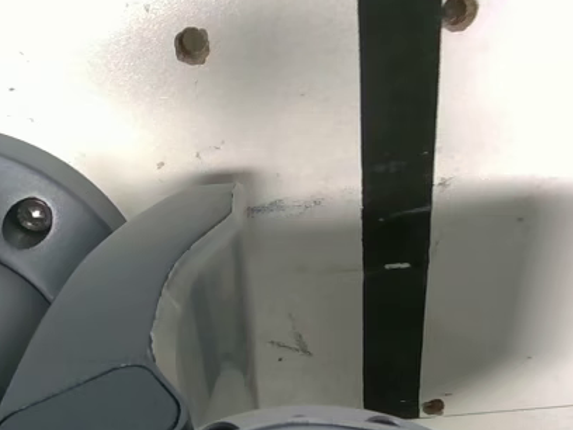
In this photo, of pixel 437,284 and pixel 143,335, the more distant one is pixel 437,284.
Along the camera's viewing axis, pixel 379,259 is 7 in out.
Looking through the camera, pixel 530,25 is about 6 in away.
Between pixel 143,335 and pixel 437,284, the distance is 5 in.
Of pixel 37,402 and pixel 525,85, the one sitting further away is pixel 525,85.
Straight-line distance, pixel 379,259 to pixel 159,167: 3 in.
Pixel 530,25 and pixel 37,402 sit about 5 in from each other.
